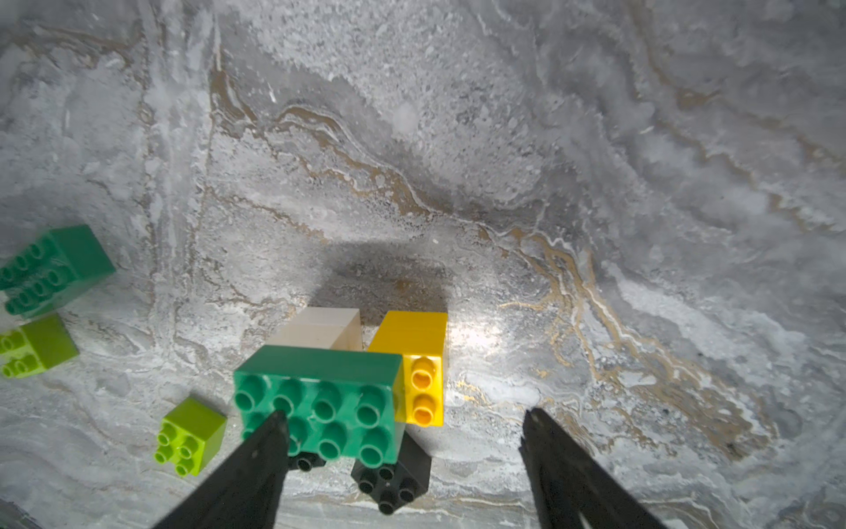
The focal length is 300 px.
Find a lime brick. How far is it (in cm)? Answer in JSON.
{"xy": [189, 437], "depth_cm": 18.6}
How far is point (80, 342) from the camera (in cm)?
20.8
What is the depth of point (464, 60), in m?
0.125
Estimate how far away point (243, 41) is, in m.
0.140
